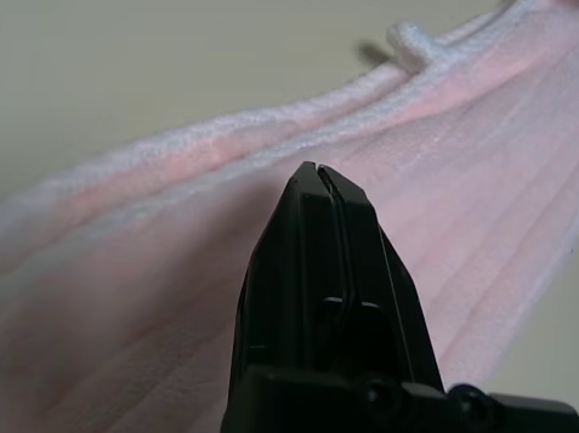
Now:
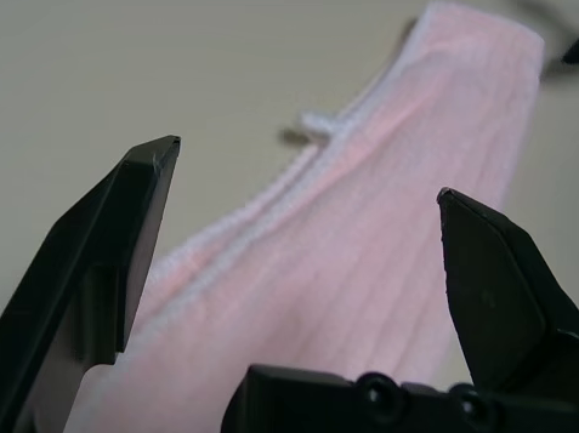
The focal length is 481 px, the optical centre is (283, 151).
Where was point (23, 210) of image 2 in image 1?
[24, 24]
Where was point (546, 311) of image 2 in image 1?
on the gripper
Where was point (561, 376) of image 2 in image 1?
on the gripper
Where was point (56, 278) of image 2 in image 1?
on the gripper
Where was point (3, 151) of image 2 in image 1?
out of view
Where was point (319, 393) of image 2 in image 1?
on the gripper
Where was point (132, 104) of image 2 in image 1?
out of view
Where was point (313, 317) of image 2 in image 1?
hidden
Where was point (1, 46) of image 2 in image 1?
out of view
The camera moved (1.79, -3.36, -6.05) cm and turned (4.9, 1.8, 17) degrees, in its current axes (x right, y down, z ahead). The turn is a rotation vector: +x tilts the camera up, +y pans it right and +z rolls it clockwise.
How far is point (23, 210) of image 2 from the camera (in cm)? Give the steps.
Match in image 1: (24, 24)
Lens distortion: small
Without the rotation = (24, 24) rotated by (-4.9, -1.8, -17) degrees = (-13, 148)
Shift in y = 148 − 210 = -62 px
Pixels from centre = 148 − 151 = -3 px
Depth = (focal length × move down − pixels from centre × move ahead) / shift = (481 × (-3.36) − (-3) × (-6.05)) / (-62) = (-1616.16 − 18.15) / (-62) = -1634.31 / (-62) = 26.4 cm
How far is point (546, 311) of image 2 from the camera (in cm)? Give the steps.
Match in image 1: it moves with the camera, so can't triangulate
Depth ≈ 8.1 cm
